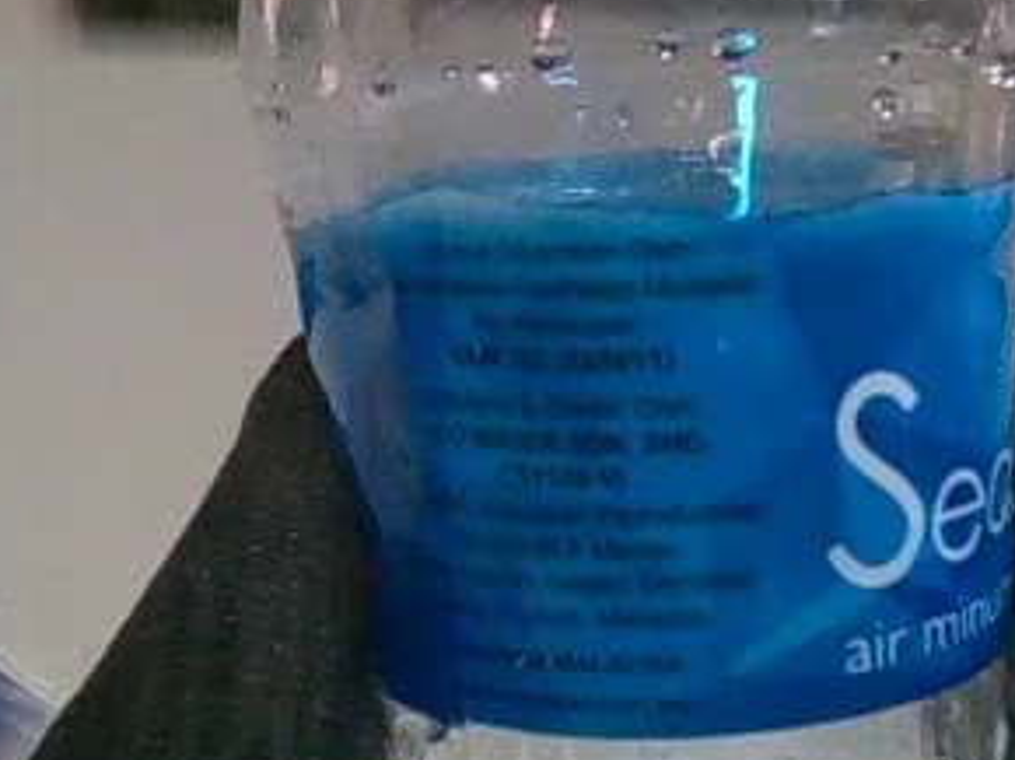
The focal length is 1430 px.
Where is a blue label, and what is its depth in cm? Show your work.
Location: (680, 450)
Edge pixels: (351, 442), (1012, 455)
Apparent size = √((1012 - 351)² + (455 - 442)²) = 661 px
Actual size ≈ 3.4 cm
Distance from the camera = focal length · actual size / apparent size = 1430 · 3.4 / 661 = 7.4 cm
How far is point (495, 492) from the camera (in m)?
0.07
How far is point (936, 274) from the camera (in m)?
0.07
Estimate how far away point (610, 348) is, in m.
0.07
